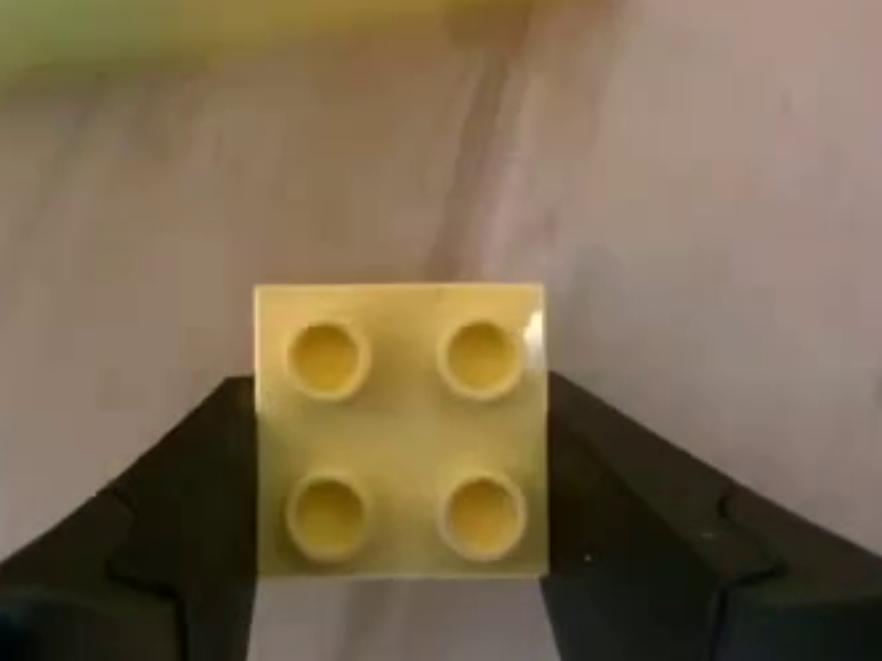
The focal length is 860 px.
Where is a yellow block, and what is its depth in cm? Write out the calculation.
Position in the image: (405, 426)
Endpoints: (401, 285), (401, 577)
Span in pixels = 577 - 285 = 292 px
Real span: about 3.1 cm
Depth = focal length * real span / span in pixels = 860 * 3.1 / 292 = 9.1 cm
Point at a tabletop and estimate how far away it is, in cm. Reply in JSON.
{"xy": [840, 173], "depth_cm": 11.3}
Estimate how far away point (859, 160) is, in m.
0.113
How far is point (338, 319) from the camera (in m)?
0.091
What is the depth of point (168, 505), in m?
0.071
